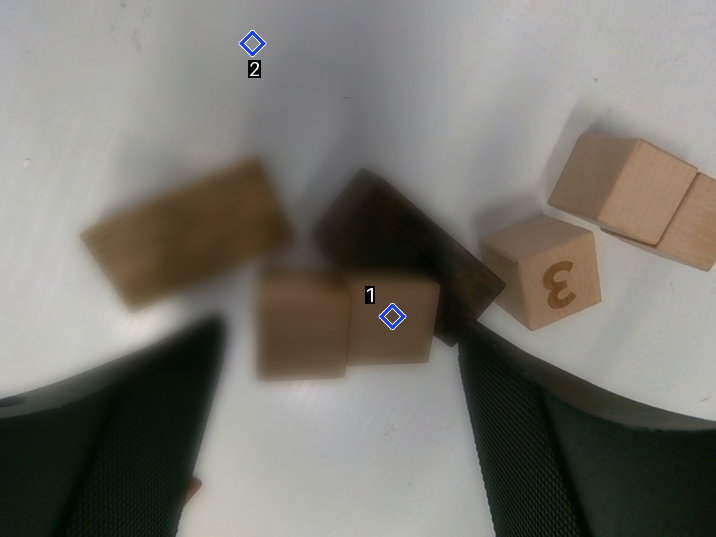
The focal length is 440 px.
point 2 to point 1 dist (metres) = 0.097
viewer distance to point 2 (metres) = 0.136
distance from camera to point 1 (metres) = 0.145
